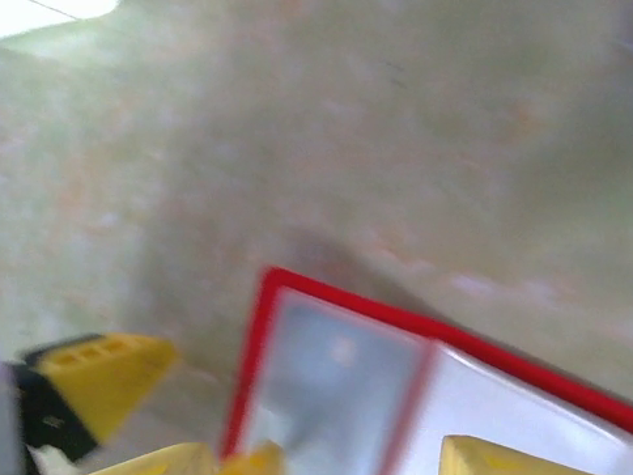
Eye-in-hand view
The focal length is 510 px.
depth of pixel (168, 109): 11.2 inches.
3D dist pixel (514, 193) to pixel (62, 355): 8.5 inches.
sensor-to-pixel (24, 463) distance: 7.1 inches.
